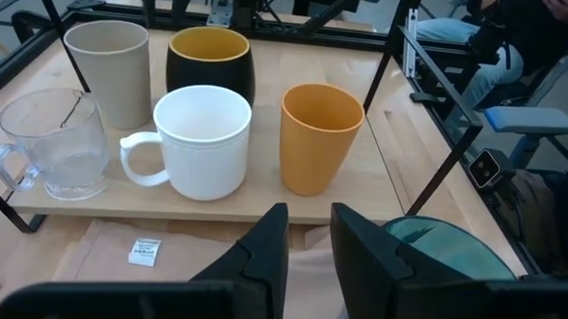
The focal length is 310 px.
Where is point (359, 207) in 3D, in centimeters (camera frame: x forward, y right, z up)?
(34.1, 8.2, -5.3)

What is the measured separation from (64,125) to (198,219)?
0.156 m

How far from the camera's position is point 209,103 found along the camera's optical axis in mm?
312

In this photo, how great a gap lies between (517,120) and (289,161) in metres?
0.961

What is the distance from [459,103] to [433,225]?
12.4cm

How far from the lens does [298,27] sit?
75.5 cm

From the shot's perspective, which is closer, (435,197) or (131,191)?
(131,191)

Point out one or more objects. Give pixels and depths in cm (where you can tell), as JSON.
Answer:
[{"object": "clear glass", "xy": [53, 147]}, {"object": "beige-grey cup", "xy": [111, 69], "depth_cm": 32.3}]

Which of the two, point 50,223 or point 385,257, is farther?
point 50,223

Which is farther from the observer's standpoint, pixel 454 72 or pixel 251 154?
pixel 454 72

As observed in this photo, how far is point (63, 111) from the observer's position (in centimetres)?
29.2

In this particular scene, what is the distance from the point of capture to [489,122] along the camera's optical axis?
3.135 feet

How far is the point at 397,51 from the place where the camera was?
0.764 m

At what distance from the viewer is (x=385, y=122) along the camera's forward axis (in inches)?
21.81

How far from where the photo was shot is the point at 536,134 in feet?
3.141

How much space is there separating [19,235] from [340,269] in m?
0.376

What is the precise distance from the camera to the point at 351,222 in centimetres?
8.8

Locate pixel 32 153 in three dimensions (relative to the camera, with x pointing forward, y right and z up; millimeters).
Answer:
(255, -208, 5)
